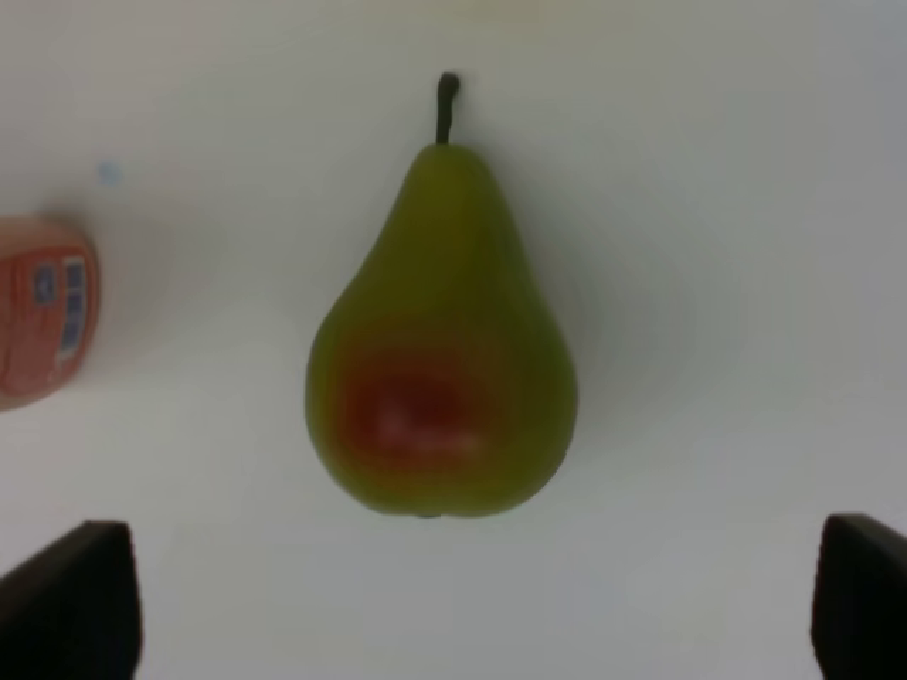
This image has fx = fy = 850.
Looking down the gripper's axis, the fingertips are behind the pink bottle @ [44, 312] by 5.0 inches.
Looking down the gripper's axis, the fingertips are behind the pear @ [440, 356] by 3.3 inches.
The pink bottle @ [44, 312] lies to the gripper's left.
